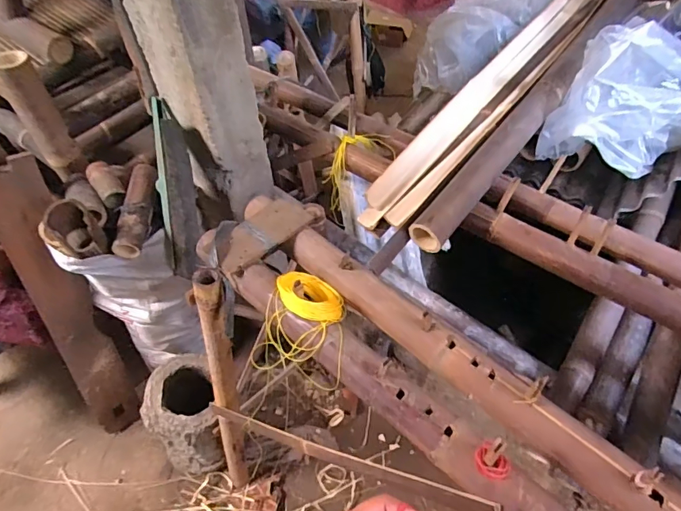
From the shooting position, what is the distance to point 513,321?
6.810ft

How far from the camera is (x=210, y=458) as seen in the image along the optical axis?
1.352 meters

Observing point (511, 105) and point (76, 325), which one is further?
point (76, 325)

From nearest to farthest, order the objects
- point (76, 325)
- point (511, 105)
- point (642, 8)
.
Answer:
point (511, 105) < point (642, 8) < point (76, 325)

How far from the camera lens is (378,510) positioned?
445 millimetres

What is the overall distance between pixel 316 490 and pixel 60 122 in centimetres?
125.1

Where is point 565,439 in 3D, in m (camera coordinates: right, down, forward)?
(0.293, 0.240, 0.600)

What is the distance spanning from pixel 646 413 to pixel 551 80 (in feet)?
2.599

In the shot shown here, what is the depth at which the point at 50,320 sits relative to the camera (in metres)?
1.232

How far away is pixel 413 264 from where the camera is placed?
5.119 feet

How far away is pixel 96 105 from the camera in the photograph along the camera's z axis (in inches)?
49.79

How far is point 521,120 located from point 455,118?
144 millimetres

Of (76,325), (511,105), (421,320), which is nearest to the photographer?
(421,320)

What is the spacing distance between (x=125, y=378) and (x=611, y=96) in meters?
1.521

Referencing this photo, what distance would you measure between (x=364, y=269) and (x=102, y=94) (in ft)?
3.173

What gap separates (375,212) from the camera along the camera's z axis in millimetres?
872

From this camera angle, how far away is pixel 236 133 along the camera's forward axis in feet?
3.278

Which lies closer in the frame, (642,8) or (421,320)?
(421,320)

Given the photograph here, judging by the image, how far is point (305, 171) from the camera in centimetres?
169.8

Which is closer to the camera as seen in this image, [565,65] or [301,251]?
[301,251]

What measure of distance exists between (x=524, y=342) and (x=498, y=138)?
138.5 cm

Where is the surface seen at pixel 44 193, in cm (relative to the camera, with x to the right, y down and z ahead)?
(-72.9, -15.2, 113.1)

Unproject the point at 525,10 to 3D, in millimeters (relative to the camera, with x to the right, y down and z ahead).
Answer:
(494, -654, 1226)
